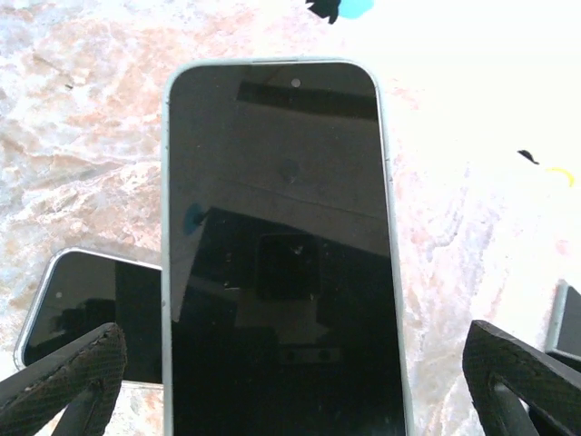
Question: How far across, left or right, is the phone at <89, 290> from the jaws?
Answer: It's 0.123 m to the left.

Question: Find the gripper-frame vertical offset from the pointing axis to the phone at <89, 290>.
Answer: It's 0.063 m down.

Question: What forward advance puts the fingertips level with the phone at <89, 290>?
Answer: 0.100 m ahead.

